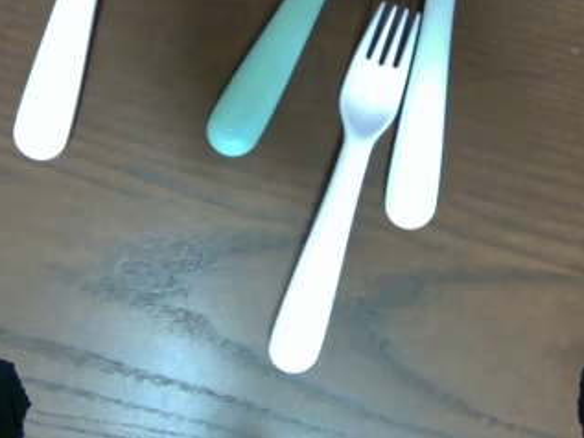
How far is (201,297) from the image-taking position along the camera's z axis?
262 mm

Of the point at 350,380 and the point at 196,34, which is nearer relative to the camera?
the point at 196,34

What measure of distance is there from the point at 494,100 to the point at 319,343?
13.1 centimetres

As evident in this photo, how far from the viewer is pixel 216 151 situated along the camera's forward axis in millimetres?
254

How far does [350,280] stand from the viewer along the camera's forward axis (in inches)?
10.41

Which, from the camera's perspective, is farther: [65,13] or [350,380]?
[350,380]

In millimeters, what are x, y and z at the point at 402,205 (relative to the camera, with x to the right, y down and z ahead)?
(48, -6, 258)

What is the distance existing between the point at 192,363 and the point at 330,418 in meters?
0.066

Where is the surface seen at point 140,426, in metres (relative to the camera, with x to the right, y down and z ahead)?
(-0.066, 0.090, 0.267)

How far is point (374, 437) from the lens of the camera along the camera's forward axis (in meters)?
0.273

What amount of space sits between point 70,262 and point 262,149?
0.095 metres

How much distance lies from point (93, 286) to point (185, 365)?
52 millimetres

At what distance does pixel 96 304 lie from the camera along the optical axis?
0.259 meters

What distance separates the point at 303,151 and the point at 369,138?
29mm

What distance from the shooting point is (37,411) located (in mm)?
264

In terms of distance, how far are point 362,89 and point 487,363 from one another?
0.135 metres

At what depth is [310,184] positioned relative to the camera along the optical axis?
0.847 feet

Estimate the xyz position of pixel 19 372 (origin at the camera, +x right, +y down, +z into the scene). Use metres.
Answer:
(-0.117, 0.066, 0.261)

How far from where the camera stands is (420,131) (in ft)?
0.833

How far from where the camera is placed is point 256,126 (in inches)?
9.86

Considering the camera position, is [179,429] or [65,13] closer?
[65,13]
